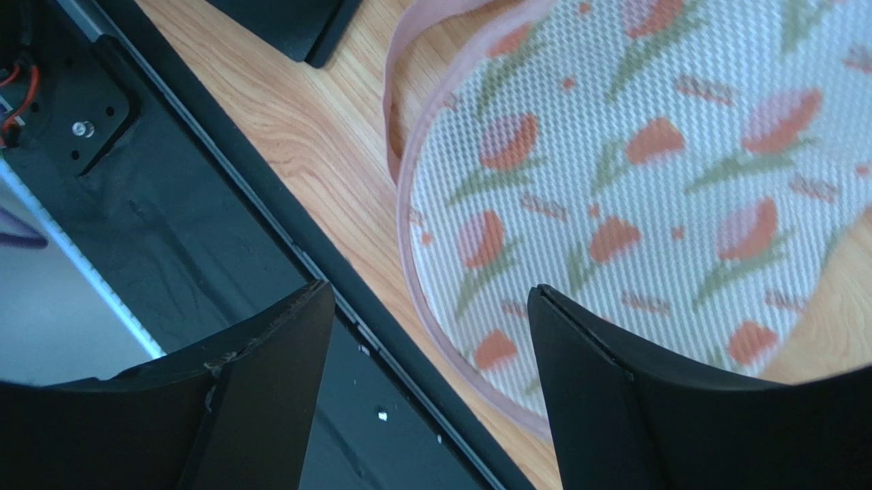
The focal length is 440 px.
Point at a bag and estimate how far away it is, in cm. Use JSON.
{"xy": [631, 171], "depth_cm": 18.4}
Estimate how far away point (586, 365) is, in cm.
9.3
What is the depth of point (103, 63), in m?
0.270
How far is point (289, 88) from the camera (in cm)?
25.7
